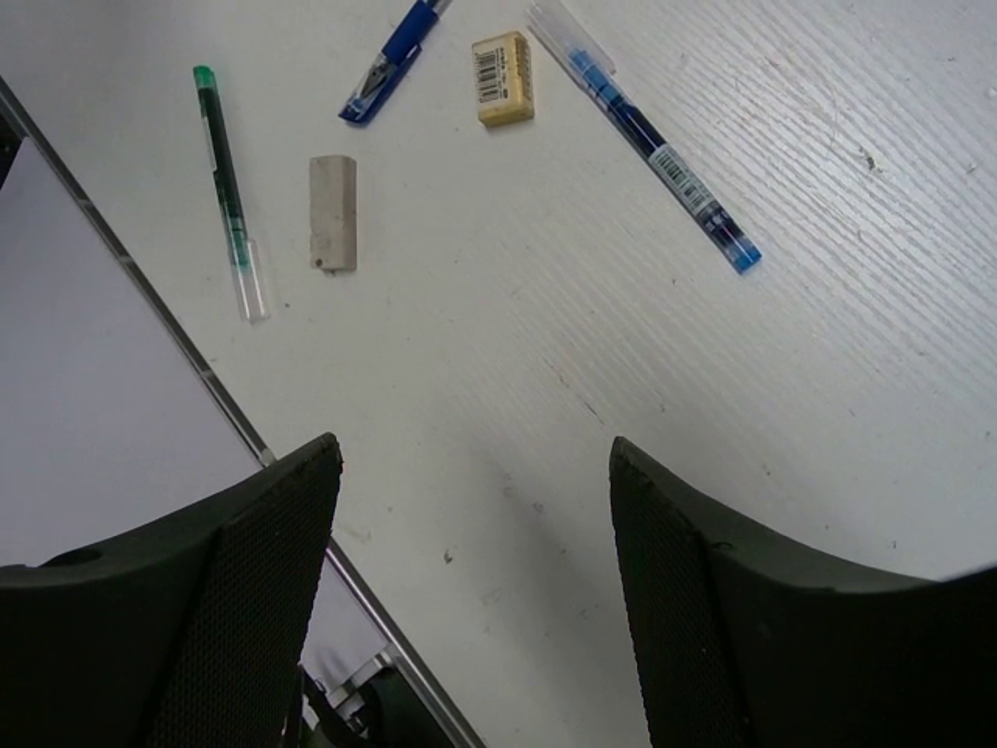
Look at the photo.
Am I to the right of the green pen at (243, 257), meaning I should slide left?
Yes.

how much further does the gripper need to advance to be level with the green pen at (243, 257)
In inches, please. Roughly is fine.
7

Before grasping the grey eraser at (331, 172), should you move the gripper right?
No.

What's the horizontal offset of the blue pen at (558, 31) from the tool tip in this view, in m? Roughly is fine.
right: 0.03

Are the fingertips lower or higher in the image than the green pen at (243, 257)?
Lower.

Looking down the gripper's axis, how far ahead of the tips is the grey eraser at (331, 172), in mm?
184

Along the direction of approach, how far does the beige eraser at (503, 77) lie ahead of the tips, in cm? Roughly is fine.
18

